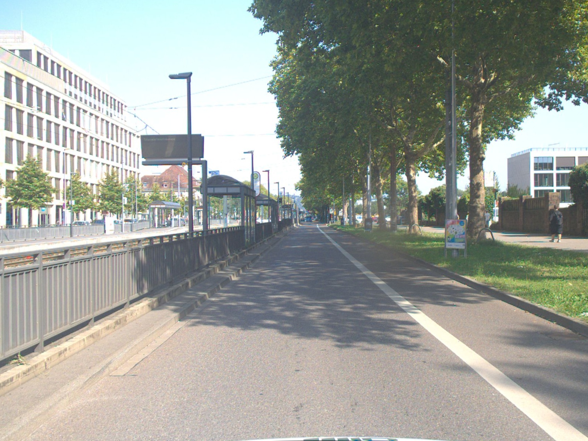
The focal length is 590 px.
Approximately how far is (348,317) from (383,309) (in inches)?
36.3

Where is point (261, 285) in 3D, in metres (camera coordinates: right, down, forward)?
(-0.74, 1.41, 13.61)

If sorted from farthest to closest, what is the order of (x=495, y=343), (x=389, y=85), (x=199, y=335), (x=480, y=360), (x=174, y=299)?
(x=389, y=85) → (x=174, y=299) → (x=199, y=335) → (x=495, y=343) → (x=480, y=360)

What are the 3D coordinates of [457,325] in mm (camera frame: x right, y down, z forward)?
(2245, 1377, 8061)

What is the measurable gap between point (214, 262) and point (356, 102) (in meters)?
18.7

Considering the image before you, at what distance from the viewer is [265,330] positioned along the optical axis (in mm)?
8084

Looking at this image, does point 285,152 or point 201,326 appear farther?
point 285,152

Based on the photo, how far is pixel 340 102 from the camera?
34566mm

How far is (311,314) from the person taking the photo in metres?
9.39

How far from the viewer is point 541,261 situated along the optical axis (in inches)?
631

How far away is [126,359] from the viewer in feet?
21.4

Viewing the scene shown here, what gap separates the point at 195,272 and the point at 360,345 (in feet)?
25.3

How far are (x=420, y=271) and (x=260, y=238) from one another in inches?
695

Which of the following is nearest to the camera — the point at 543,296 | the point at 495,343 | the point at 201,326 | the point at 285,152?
the point at 495,343

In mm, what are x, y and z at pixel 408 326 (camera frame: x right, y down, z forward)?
(1593, 1396, 8168)

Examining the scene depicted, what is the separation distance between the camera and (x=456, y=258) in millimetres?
17638

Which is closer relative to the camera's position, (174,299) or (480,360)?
(480,360)

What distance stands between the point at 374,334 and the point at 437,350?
1194 millimetres

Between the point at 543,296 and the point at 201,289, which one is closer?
the point at 543,296

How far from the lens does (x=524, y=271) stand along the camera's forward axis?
552 inches

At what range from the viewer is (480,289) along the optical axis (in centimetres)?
1181

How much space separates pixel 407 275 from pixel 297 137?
74.3 feet

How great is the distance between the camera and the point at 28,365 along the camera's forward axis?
17.9ft
